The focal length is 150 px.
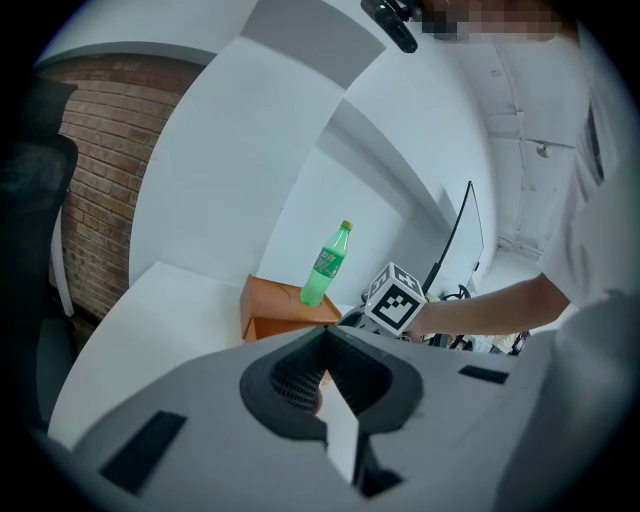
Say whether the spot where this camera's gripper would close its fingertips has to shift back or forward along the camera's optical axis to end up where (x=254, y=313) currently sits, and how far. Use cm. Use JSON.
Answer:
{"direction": "forward", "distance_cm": 15.4}

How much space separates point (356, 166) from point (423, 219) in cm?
71.2

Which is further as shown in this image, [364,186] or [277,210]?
[364,186]

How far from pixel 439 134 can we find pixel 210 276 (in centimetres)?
129.4

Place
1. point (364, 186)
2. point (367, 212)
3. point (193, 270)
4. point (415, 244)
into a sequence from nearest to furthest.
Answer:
point (193, 270) → point (364, 186) → point (367, 212) → point (415, 244)

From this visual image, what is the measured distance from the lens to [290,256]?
68.1cm

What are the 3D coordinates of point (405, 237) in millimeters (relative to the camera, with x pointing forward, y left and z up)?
(972, -589, 118)

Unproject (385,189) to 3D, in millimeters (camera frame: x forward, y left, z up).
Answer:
(763, -356, 361)

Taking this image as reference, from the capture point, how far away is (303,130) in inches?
14.18

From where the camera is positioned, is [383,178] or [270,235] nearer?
[270,235]

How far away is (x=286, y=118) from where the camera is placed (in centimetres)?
33.1

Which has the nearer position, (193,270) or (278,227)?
(193,270)

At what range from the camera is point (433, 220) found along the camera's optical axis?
101.1 cm

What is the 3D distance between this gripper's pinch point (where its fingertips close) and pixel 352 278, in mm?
810

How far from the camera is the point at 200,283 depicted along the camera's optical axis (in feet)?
1.119

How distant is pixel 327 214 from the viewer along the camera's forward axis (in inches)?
26.83

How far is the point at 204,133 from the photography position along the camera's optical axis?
0.265 meters

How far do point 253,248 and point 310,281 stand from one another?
19.5 cm

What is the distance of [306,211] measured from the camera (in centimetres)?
63.8

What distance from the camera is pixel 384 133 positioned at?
0.482 m

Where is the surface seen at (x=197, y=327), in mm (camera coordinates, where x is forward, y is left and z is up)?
(226, 239, -142)

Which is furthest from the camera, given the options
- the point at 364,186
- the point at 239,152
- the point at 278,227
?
the point at 364,186

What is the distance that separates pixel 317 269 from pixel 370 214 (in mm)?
553

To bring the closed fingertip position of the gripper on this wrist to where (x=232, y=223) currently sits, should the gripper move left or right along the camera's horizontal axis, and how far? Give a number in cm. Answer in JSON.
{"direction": "left", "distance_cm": 25.1}

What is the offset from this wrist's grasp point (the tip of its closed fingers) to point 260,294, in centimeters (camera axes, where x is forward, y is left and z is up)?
(22.0, 14.9, -4.0)

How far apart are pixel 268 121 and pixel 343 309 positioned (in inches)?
28.24

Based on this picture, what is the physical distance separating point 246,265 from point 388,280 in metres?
0.393
